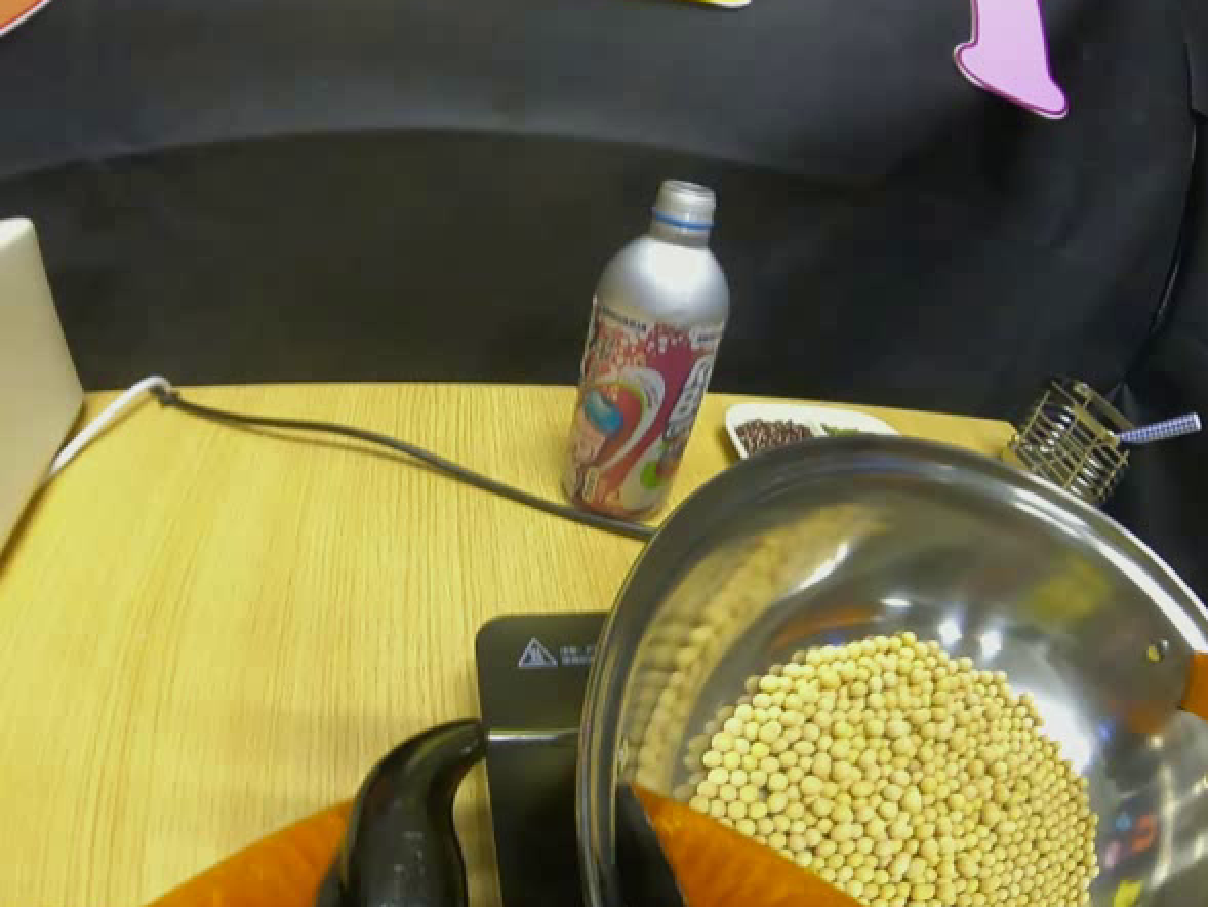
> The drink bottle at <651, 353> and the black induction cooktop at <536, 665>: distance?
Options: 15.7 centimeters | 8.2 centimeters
15.7 centimeters
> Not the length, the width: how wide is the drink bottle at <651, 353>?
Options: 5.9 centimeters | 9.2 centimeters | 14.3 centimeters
5.9 centimeters
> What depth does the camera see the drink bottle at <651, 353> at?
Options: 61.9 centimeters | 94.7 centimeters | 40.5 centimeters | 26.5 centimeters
26.5 centimeters
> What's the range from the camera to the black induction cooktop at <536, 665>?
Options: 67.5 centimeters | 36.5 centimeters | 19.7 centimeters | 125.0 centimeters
19.7 centimeters
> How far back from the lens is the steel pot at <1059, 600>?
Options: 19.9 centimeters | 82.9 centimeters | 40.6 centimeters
19.9 centimeters
